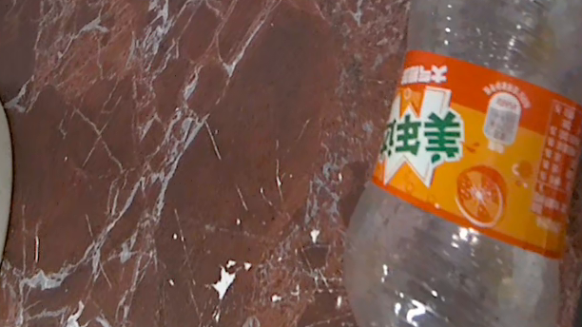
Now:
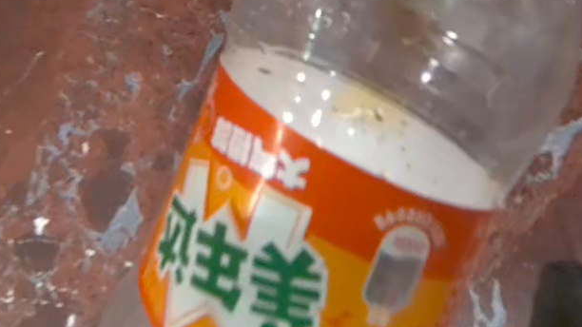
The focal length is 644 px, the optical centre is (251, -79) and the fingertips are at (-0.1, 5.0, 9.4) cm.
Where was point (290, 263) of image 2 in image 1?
[443, 120]
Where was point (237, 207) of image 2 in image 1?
[414, 103]
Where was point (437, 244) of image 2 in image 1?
[525, 106]
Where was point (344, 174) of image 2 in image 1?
[465, 68]
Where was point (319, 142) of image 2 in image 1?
[451, 56]
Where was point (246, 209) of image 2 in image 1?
[419, 101]
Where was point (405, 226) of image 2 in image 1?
[502, 92]
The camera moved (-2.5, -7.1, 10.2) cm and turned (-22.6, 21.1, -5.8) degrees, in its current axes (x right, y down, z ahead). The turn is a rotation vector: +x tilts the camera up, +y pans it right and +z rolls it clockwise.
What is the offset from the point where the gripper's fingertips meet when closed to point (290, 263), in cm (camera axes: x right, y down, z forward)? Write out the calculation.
In image 1: (443, 120)
Lens distortion: small
With the camera's turn undone = (443, 120) rotated by (22.6, -21.1, 5.8) degrees = (188, -140)
Parallax in y = -140 - 263 = -403 px
Pixels from centre = -140 - (-79) = -61 px
Depth = (focal length × move down - pixels from centre × move ahead) / parallax = (644 × (-7.1) - (-61) × 10.2) / (-403) = (-4572.4 - (-622.2)) / (-403) = -3950.2 / (-403) = 9.8 cm
Right of the camera ≈ 0.6 cm
Down from the camera ≈ 4.9 cm
From the fingertips = (right, down, depth) - fingertips = (0.6, 4.9, 9.8) - (-0.1, 5.0, 9.4) = (0.7, -0.1, 0.4) cm
Would closing now pinch that exact spot? yes
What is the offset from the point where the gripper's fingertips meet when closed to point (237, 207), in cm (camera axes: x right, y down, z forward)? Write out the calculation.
In image 1: (414, 103)
Lens distortion: small
With the camera's turn undone = (414, 103) rotated by (22.6, -21.1, 5.8) degrees = (164, -157)
Parallax in y = -157 - 207 = -364 px
Pixels from centre = -157 - (-79) = -78 px
Depth = (focal length × move down - pixels from centre × move ahead) / parallax = (644 × (-7.1) - (-78) × 10.2) / (-364) = (-4572.4 - (-795.6)) / (-364) = -3776.8 / (-364) = 10.4 cm
Right of the camera ≈ -0.2 cm
Down from the camera ≈ 4.3 cm
From the fingertips = (right, down, depth) - fingertips = (-0.2, 4.3, 10.4) - (-0.1, 5.0, 9.4) = (-0.1, -0.7, 1.0) cm
Would closing now pinch that exact spot? maybe
